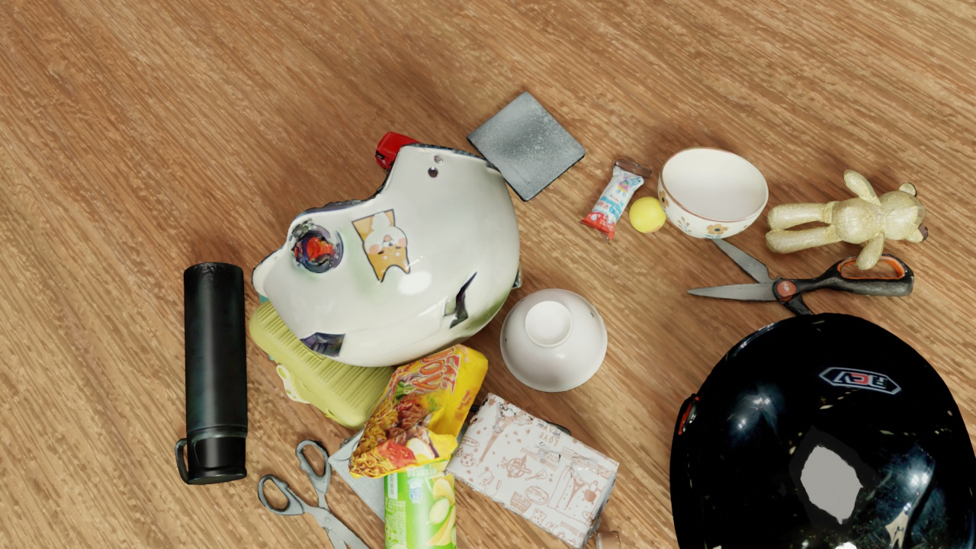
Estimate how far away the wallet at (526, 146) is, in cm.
85.4
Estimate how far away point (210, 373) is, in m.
0.760
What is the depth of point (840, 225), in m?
0.699
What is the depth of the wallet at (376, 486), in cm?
71.6
